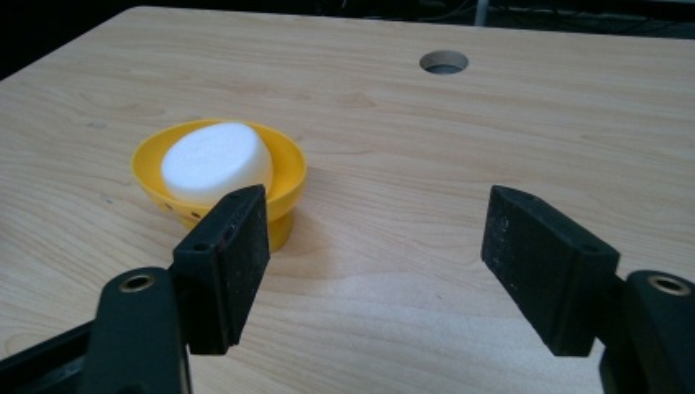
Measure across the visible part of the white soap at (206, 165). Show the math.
Real span ~ 6.3 cm
Edge pixels: (162, 177), (267, 151)
Span in the image = sqrt((267 - 162)**2 + (177 - 151)**2) = 108 px
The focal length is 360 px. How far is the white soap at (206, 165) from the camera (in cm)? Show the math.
Distance = focal length * real span / span in the image = 360 * 6.3 / 108 = 21.0 cm
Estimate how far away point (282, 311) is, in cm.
21.2
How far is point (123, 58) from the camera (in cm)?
47.0
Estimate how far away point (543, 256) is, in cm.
7.7
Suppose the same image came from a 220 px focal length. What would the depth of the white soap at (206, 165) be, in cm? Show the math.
Distance = focal length * real span / span in the image = 220 * 6.3 / 108 = 12.8 cm
